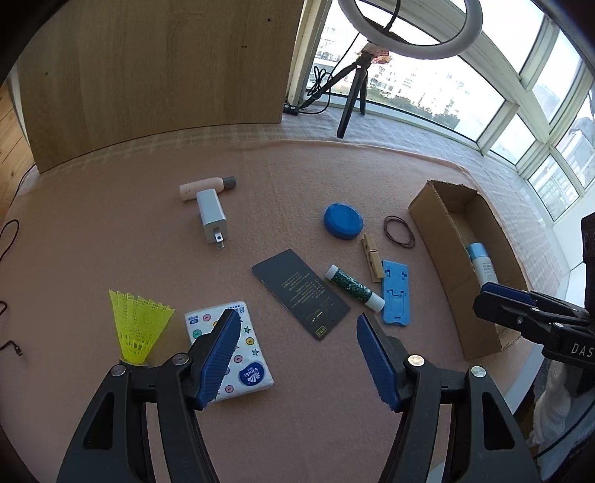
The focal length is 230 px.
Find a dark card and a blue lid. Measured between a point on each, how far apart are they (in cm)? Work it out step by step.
Dark card: pixel (319, 309), depth ~ 22.1 cm
Blue lid: pixel (344, 222), depth ~ 26.8 cm
Gap across the image ~ 9.8 cm
Depth gap = 26.8 - 22.1 = 4.7 cm
Distance = sqrt(gap across the image**2 + depth gap**2) = sqrt(9.8**2 + 4.7**2) = 10.9 cm
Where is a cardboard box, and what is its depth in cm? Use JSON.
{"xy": [447, 227], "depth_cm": 25.3}
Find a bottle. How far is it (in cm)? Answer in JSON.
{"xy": [478, 253], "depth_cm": 28.7}
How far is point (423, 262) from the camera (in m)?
0.284
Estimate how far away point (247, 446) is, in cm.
14.1
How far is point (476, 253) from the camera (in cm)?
28.9
